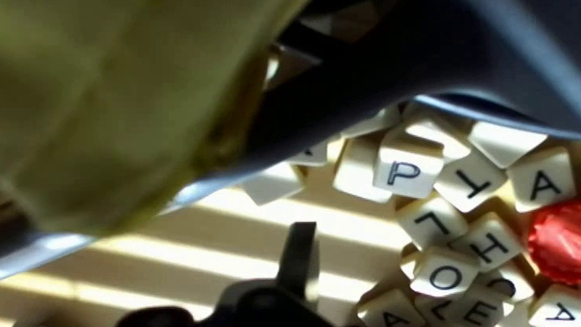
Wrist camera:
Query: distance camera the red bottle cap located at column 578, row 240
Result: 17.5 centimeters
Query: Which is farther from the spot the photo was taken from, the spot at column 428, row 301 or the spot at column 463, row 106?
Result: the spot at column 428, row 301
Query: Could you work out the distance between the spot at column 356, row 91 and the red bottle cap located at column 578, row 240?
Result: 9.6 centimeters
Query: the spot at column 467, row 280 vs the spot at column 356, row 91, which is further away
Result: the spot at column 467, row 280
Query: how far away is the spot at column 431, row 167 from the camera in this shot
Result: 16.4 centimeters
